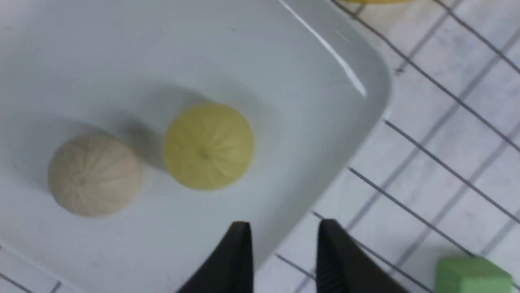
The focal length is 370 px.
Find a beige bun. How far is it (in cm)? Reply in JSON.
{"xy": [94, 173], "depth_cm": 20.9}
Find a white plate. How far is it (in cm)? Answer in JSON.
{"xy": [243, 49], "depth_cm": 23.7}
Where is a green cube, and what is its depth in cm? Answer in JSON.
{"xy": [473, 274], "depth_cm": 24.4}
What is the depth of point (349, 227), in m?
0.27
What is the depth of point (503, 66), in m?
0.25
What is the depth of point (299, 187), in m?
0.25
